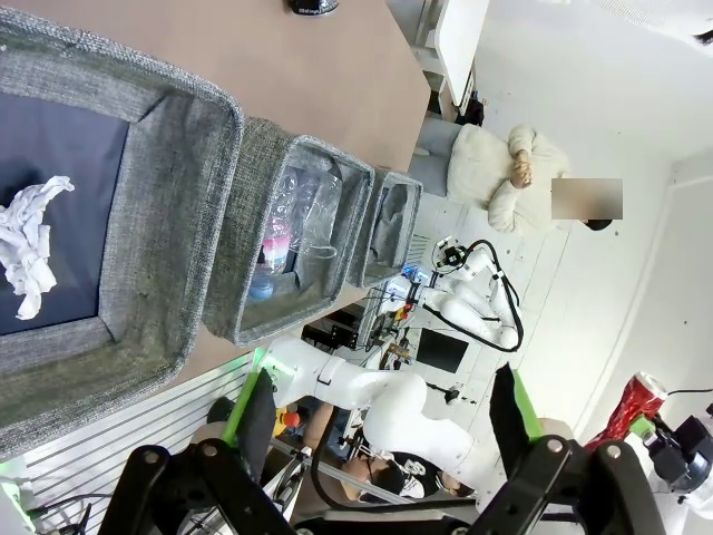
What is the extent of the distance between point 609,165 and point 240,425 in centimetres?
399.0

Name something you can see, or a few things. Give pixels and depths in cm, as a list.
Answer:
- baskets (167,180): 29.2 cm

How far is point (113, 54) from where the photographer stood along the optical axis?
14.7 cm

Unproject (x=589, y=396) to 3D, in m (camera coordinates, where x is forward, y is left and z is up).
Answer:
(3.312, -2.202, -1.175)

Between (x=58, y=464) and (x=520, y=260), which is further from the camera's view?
(x=520, y=260)

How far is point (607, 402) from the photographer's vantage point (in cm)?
291.5

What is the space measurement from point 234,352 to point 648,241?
3.840m

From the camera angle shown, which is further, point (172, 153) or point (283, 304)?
point (283, 304)

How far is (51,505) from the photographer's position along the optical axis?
39.2 centimetres

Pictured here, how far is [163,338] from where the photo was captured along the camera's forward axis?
0.306 metres

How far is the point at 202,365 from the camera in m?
0.470

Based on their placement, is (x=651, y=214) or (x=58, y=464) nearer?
(x=58, y=464)

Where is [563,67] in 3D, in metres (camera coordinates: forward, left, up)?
(2.328, -1.428, 1.445)

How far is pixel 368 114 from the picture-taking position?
68.8 cm

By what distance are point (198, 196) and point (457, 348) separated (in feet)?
9.792

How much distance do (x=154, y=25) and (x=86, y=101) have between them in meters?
0.085

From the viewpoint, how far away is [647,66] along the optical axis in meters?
1.748

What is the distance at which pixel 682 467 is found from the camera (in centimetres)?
30.9
